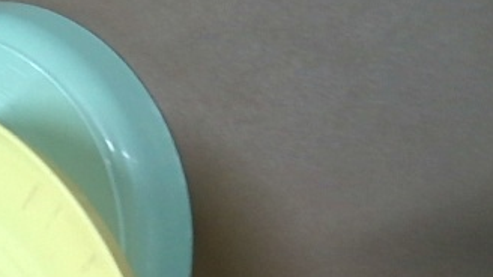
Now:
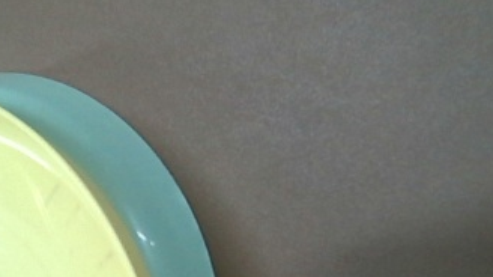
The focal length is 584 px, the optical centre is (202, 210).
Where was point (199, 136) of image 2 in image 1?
[165, 53]
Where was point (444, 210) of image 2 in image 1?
[373, 110]
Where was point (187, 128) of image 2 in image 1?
[155, 47]
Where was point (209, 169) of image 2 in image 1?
[175, 83]
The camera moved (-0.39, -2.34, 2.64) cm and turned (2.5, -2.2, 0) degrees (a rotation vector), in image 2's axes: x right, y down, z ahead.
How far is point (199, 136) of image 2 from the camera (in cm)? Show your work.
In image 1: (165, 53)
Lens distortion: small
Corrected for the turn = (165, 53) rotated by (-2.5, 2.2, 0) degrees = (188, 80)
Disparity in y = 80 - 136 = -56 px
Pixels from centre = 80 - 210 = -130 px
Depth = (focal length * move down - pixels from centre * move ahead) / disparity = (584 * (-2.34) - (-130) * 2.64) / (-56) = (-1366.56 - (-343.2)) / (-56) = -1023.36 / (-56) = 18.3 cm
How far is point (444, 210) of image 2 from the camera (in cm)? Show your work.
In image 1: (373, 110)
Lens distortion: small
Corrected for the turn = (373, 110) rotated by (-2.5, 2.2, 0) degrees = (396, 135)
Disparity in y = 135 - 210 = -75 px
Pixels from centre = 135 - 210 = -75 px
Depth = (focal length * move down - pixels from centre * move ahead) / disparity = (584 * (-2.34) - (-75) * 2.64) / (-75) = (-1366.56 - (-198)) / (-75) = -1168.56 / (-75) = 15.6 cm
